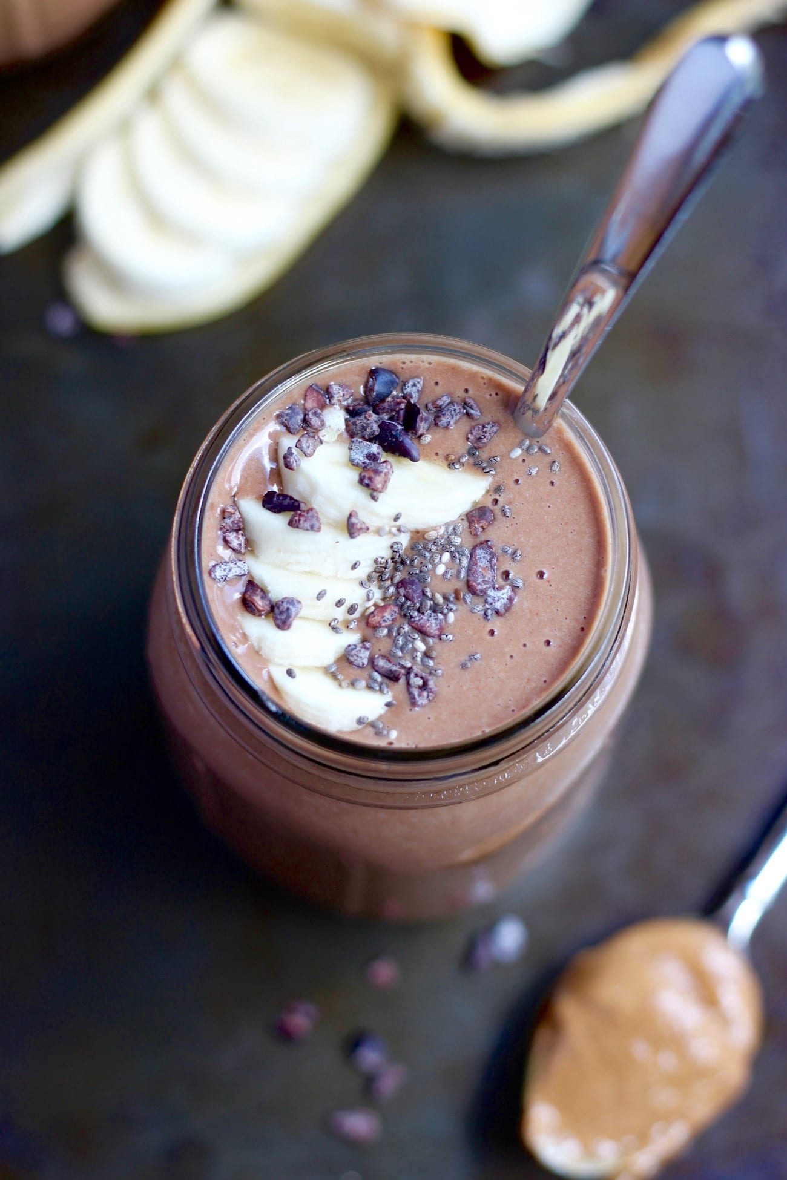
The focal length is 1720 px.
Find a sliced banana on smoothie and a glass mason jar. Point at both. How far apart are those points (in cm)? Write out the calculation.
Sliced banana on smoothie: at (394, 504), depth: about 29.0 cm
Glass mason jar: at (365, 788), depth: about 29.0 cm
Gap in the image plane: about 4.8 cm
Depth gap = 29.0 - 29.0 = 0.0 cm
Total distance = sqrt(gap in the image plane^2 + depth gap^2) = sqrt(4.8^2 + 0.0^2) = 4.8 cm
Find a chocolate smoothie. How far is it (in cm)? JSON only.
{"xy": [398, 629], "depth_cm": 28.9}
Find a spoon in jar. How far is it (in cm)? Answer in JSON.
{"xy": [645, 210], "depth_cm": 24.9}
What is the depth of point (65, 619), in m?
0.39
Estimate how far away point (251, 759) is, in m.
0.30
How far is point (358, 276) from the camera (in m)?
0.41
